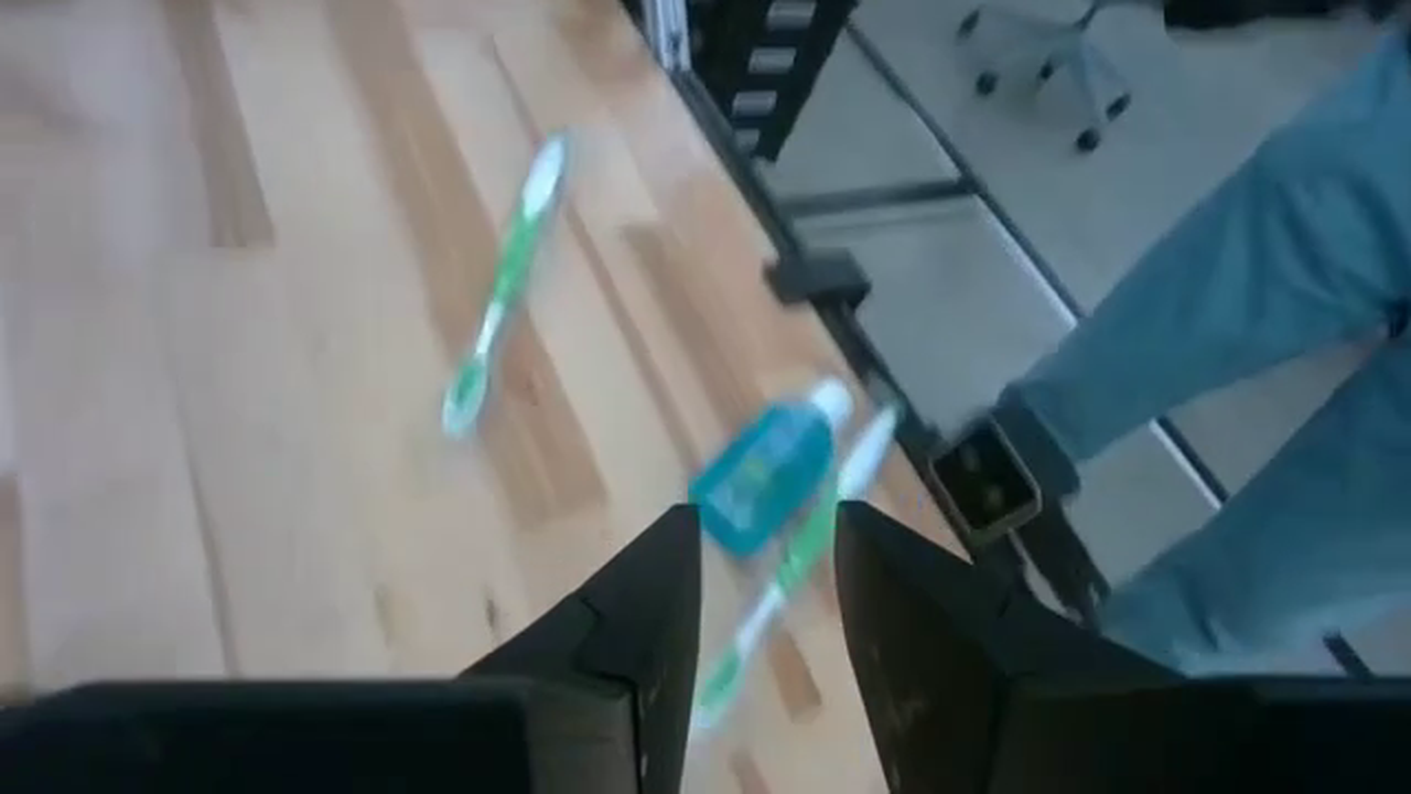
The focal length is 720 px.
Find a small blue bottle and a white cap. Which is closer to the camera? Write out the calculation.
Small blue bottle: at (757, 484), depth ≈ 28.4 cm
White cap: at (830, 398), depth ≈ 32.2 cm
Depths: 28.4 < 32.2
Closer to the camera: small blue bottle
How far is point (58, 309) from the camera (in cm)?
25.5
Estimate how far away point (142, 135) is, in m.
0.305
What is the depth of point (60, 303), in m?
0.257
